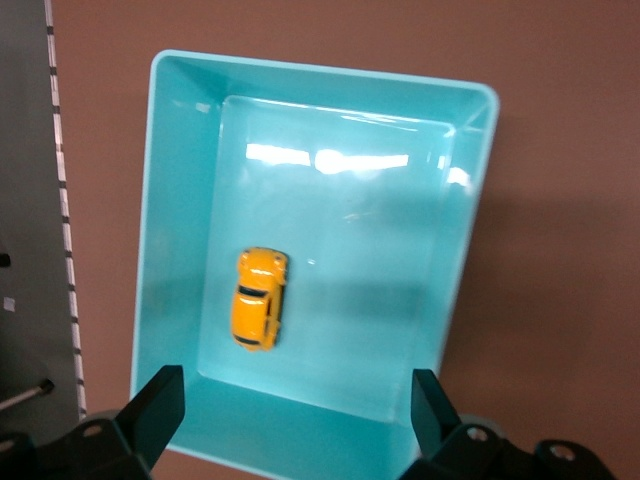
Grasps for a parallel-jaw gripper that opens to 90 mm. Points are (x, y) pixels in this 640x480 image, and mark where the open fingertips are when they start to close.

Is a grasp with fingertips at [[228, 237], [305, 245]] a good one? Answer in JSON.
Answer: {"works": false, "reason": "slips"}

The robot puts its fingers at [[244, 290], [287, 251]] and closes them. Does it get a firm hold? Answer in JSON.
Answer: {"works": false, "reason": "finger_hits_object"}

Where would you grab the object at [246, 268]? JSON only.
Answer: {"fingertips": [[232, 294], [290, 301]]}

